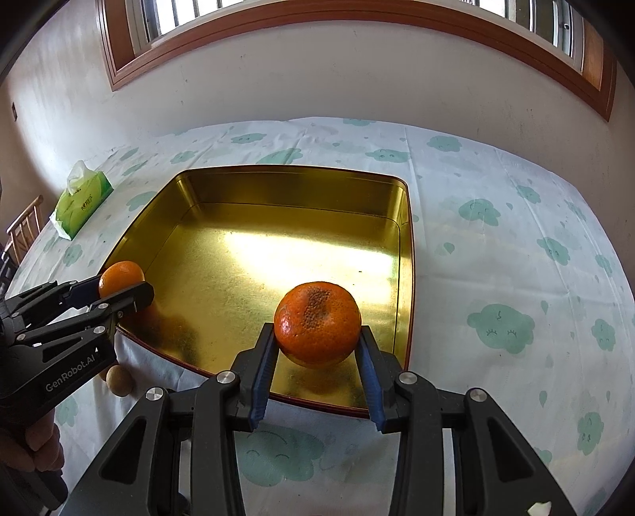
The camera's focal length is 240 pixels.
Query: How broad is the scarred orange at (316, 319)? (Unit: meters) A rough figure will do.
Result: 0.04m
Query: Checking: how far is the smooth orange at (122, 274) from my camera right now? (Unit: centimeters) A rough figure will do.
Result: 14cm
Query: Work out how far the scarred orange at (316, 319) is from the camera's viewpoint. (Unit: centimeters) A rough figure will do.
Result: 10cm
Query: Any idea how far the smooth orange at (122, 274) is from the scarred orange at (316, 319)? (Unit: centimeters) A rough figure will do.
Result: 15cm
